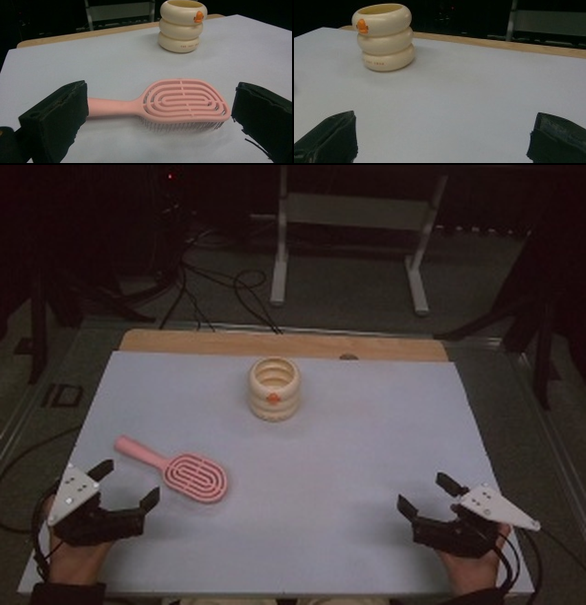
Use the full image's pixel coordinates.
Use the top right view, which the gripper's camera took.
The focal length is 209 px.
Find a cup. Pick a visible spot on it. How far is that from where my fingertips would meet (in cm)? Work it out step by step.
Where the fingertips would meet: pixel (438, 123), depth ~ 11.2 cm
Cup: pixel (383, 36), depth ~ 34.0 cm
Ahead = object depth - fingertip depth = 34.0 - 11.2 = 22.8 cm
Right of the fingertips ~ -7.2 cm
Down from the fingertips ~ -12.9 cm
Distance = sqrt(ahead**2 + right**2 + down**2) = sqrt(22.8**2 + (-7.2)**2 + (-12.9)**2) = 27.2 cm
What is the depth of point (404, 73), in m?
0.372
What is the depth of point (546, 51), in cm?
43.6
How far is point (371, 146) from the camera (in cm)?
23.8
